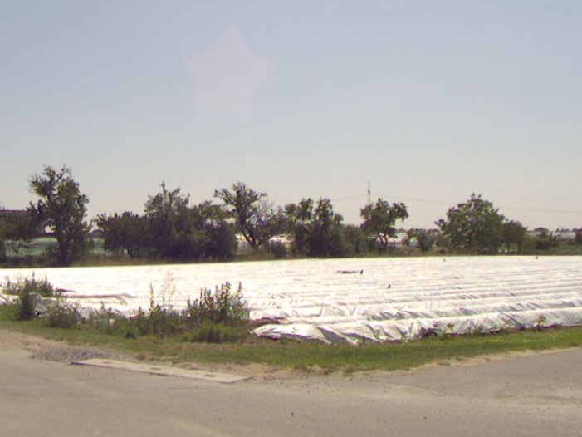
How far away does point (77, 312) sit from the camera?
18653mm

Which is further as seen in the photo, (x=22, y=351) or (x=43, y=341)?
(x=43, y=341)

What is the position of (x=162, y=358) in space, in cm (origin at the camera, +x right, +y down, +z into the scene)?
(-184, 193, 1166)

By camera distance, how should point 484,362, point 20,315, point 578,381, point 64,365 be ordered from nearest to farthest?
point 578,381
point 64,365
point 484,362
point 20,315

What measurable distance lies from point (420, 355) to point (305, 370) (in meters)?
2.18

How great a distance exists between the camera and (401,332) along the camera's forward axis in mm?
17530

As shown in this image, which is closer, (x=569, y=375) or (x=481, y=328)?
(x=569, y=375)

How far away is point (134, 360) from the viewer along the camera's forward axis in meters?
11.4

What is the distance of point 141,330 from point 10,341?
2.59 m

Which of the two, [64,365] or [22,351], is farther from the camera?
[22,351]

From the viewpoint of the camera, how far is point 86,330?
608 inches

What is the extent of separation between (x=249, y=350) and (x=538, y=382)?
413cm

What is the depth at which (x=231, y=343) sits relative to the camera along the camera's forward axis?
13347 mm

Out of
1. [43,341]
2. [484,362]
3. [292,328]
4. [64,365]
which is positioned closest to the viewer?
[64,365]

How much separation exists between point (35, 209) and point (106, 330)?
64302 millimetres

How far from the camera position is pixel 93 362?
36.3ft

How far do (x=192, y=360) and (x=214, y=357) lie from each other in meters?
0.40

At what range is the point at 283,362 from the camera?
11458mm

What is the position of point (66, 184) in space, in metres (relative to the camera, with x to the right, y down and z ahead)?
(-21.15, -3.22, 75.80)

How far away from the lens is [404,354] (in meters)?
12.7

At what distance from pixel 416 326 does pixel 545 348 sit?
4.13m

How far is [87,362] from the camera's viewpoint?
11172mm

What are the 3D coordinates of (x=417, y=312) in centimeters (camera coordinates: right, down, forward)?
(294, 223, 2131)
